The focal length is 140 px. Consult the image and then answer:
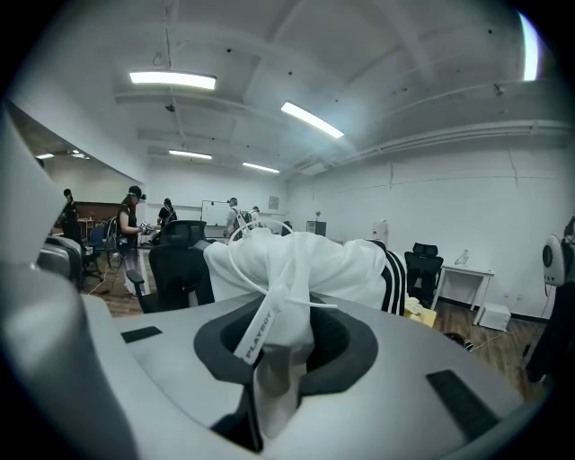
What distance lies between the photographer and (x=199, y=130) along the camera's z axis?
9.578ft

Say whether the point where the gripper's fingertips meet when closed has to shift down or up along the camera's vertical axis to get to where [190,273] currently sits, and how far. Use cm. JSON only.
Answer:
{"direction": "down", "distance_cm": 27.5}

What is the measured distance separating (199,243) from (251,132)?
3651 mm

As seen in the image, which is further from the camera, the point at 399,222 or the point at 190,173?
the point at 190,173

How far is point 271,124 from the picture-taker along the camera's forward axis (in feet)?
9.438

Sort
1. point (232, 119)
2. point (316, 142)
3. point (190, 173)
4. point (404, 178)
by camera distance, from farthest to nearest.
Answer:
point (190, 173), point (316, 142), point (232, 119), point (404, 178)

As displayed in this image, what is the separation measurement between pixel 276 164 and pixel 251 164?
104.3cm

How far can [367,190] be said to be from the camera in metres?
2.938

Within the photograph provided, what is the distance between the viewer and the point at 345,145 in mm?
3144

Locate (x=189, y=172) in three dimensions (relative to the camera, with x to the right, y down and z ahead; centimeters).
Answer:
(-362.3, -200.2, 410.1)

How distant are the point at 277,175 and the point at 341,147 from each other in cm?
298.6

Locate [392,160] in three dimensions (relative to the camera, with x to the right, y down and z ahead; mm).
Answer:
(2285, -1489, 2381)

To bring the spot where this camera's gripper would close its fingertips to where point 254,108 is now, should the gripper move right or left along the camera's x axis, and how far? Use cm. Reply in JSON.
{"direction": "left", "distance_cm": 71.6}

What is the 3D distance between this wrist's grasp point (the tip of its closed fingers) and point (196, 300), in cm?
110.4

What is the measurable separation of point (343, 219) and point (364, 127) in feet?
7.633

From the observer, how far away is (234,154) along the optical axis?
4.113 meters

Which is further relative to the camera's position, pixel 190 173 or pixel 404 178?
pixel 190 173

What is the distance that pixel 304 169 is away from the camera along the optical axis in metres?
4.187

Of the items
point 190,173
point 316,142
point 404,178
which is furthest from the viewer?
point 190,173

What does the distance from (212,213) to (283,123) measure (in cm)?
384.9

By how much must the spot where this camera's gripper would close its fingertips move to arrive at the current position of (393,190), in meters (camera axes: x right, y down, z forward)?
(2.244, -0.856, 2.294)

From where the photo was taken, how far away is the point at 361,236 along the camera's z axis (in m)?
3.042

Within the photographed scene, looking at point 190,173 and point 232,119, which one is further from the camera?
point 190,173

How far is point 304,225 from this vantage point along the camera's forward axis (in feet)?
16.129

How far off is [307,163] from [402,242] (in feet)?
10.807

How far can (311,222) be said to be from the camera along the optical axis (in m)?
3.451

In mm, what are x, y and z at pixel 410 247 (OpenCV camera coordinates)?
(2349, 382, 2090)
